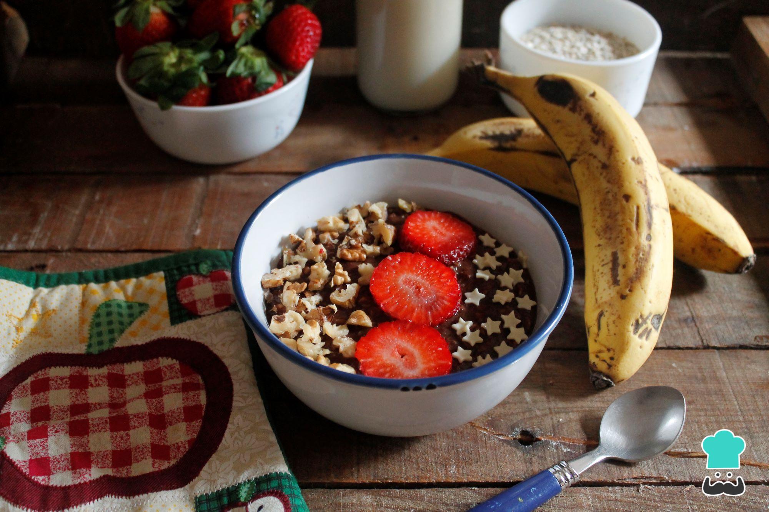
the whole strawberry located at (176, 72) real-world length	4.9 cm
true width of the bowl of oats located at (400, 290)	14.4 cm
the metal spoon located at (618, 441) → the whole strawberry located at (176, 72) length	28.0 cm
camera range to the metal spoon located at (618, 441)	39.1 cm
